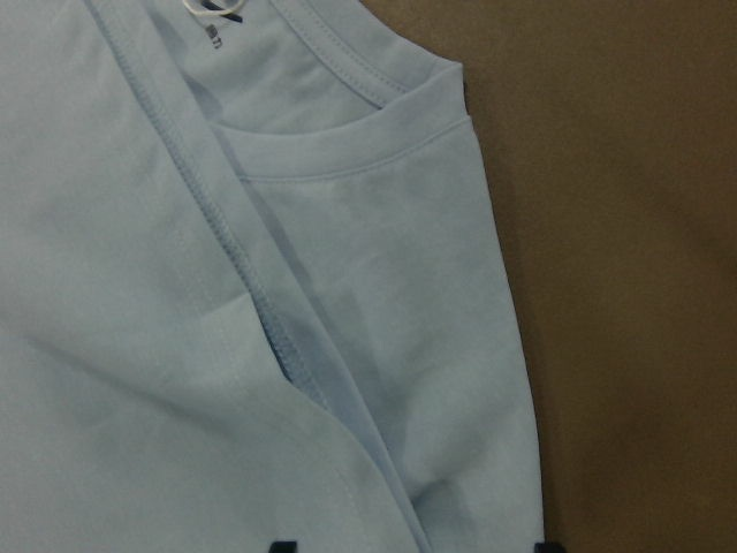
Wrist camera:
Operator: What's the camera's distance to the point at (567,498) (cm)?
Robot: 16.1
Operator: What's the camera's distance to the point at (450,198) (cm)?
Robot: 17.8
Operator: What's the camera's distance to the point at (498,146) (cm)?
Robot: 17.8
